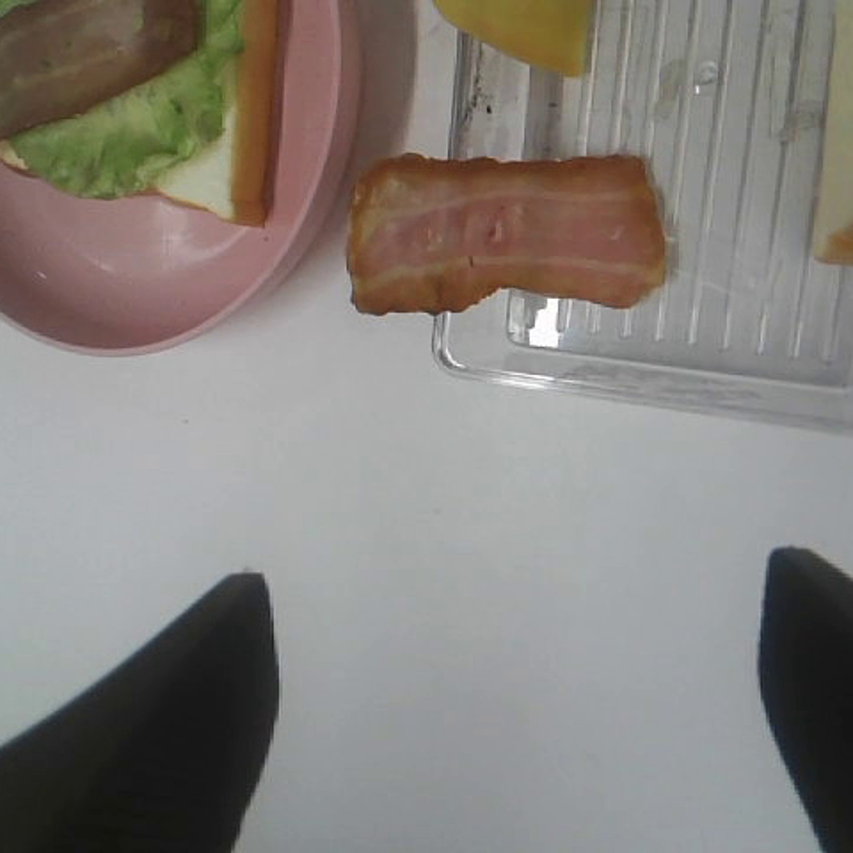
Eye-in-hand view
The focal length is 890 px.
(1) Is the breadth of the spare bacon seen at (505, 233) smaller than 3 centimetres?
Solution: no
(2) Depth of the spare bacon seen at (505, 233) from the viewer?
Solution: Its depth is about 288 millimetres.
